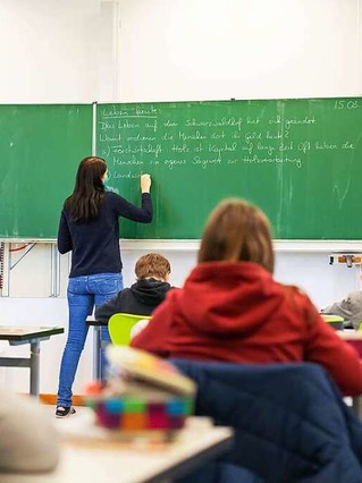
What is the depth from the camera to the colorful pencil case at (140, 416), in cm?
127.1
